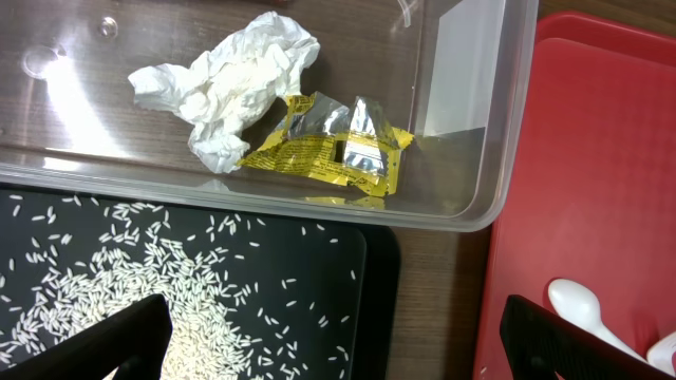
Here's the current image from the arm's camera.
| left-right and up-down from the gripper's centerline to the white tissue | 6.7 cm left / 3.6 cm up |
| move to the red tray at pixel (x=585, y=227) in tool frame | 20.4 cm right / 7.8 cm down / 16.8 cm forward |
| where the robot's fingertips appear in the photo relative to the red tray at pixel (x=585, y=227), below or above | below |
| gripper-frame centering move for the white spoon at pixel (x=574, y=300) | 18.9 cm right / 12.6 cm down |
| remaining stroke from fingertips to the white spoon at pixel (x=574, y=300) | 13.5 cm |
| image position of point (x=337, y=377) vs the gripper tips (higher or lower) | lower |
